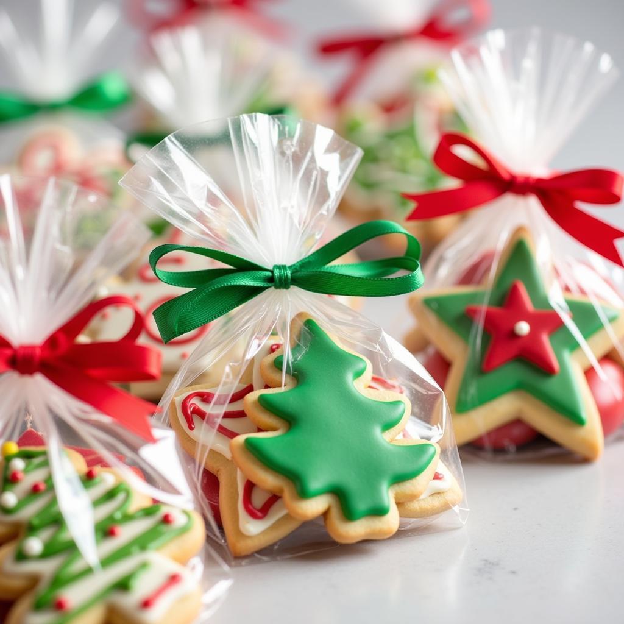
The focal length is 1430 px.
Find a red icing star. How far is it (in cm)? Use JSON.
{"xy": [518, 331], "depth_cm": 56.3}
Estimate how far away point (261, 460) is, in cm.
47.8
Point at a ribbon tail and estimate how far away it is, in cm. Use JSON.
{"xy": [106, 399], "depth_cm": 48.5}
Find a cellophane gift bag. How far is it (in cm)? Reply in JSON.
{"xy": [292, 347], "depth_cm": 51.1}
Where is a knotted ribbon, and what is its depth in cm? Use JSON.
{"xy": [283, 277], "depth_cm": 51.3}
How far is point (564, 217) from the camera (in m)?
0.584
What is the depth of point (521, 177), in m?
0.594
